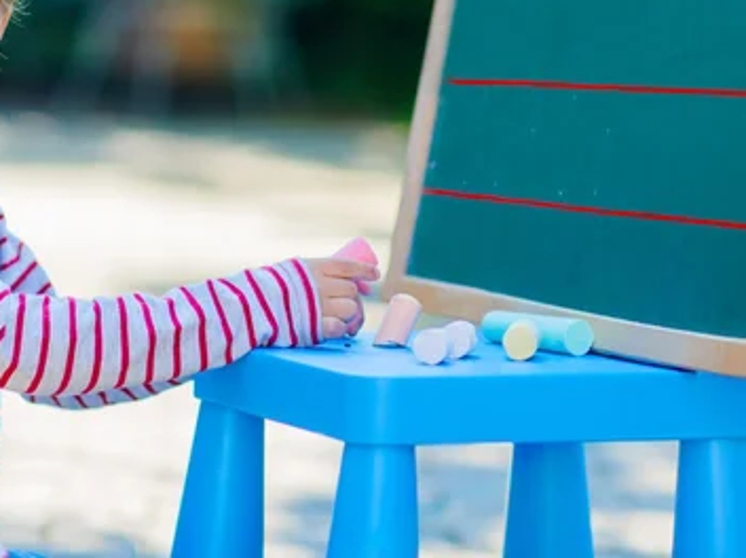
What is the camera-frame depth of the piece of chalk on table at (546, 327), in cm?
400.3
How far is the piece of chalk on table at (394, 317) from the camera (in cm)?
393.5
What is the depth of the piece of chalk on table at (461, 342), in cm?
379.1
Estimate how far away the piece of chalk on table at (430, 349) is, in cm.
371.5
